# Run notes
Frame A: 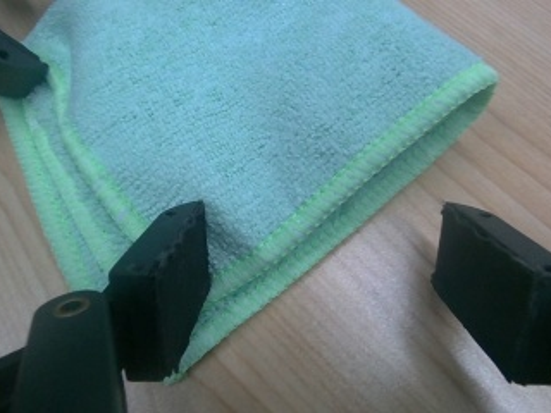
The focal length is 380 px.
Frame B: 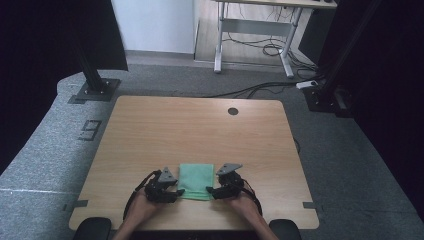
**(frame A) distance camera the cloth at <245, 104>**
Relative to the camera, the cloth at <245, 104> sits at a depth of 10.0 cm.

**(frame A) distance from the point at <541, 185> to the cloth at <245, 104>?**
The actual distance between the point at <541, 185> and the cloth at <245, 104> is close to 9.5 cm.

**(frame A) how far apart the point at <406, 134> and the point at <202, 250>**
The real-world distance between the point at <406, 134> and the point at <202, 250> is approximately 5.5 cm.

